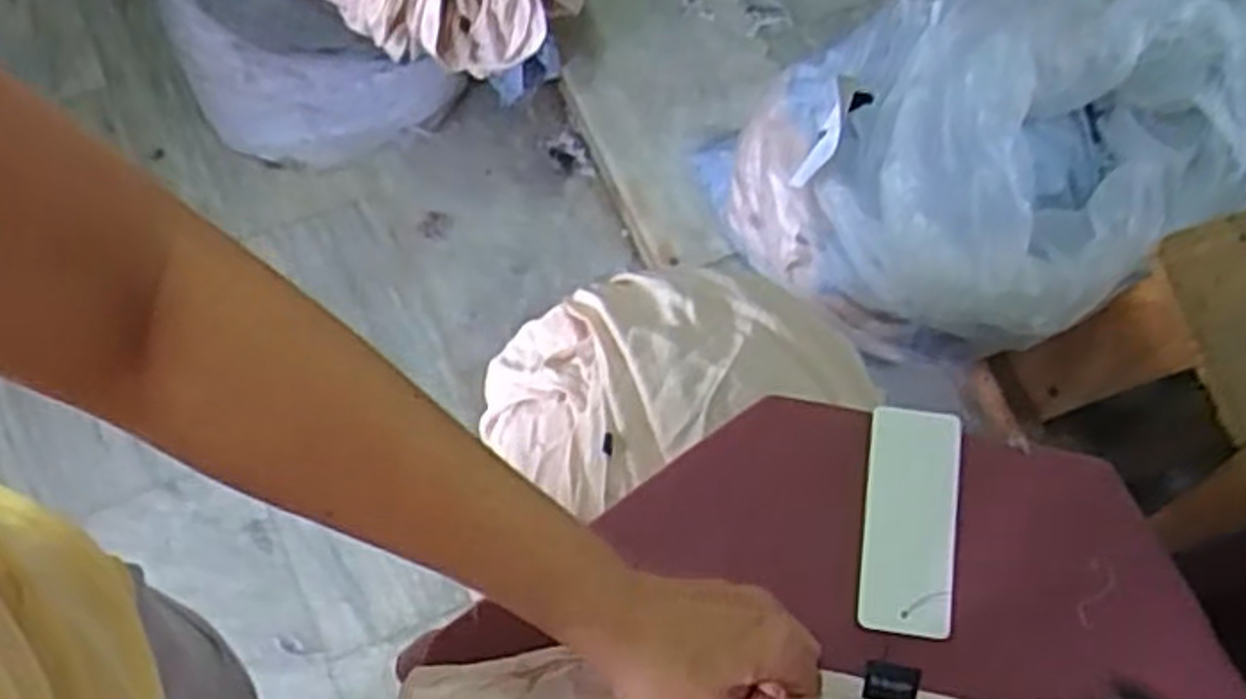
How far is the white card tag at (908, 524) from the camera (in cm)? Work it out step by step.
Opposite edges: (915, 410), (902, 636)
Real size: about 11.7 cm
Apparent size = sqrt((915 - 902)^2 + (636 - 410)^2) = 226 px
Focal length: about 1070 px
Depth = focal length * real size / apparent size = 1070 * 11.7 / 226 = 55.4 cm
